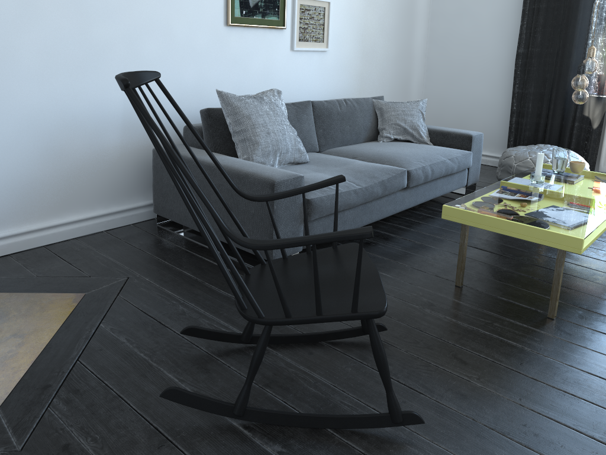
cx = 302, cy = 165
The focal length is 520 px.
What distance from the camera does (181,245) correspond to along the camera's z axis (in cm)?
288

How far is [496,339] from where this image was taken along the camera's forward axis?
205cm

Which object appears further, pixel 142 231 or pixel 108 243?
pixel 142 231

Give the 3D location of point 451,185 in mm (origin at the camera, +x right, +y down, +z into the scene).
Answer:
(1095, 151, 3848)

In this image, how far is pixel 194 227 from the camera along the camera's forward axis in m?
2.89

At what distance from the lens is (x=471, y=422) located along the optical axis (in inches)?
62.2

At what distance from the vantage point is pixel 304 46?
4083mm

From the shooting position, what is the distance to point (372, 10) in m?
4.69

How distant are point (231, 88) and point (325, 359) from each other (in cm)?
222

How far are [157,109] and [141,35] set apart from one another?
0.44m

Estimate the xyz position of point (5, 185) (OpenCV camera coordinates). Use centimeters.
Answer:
(-150, 10, 263)

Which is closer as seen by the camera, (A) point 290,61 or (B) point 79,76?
(B) point 79,76

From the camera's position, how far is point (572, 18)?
14.6 ft

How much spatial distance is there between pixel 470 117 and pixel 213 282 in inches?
146

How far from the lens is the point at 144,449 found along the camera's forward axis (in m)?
1.43

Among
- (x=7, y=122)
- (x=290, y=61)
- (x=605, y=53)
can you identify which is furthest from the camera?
(x=605, y=53)

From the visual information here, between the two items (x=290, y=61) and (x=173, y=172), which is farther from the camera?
(x=290, y=61)

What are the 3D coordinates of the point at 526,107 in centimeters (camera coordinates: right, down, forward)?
(204, -53, 475)

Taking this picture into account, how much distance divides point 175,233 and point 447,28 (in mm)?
3665

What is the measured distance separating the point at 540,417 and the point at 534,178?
61.2 inches

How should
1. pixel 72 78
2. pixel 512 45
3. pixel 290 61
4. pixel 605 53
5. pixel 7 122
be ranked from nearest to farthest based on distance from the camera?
1. pixel 7 122
2. pixel 72 78
3. pixel 290 61
4. pixel 605 53
5. pixel 512 45

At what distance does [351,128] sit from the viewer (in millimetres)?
3996

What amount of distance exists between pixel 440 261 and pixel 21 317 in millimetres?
1991
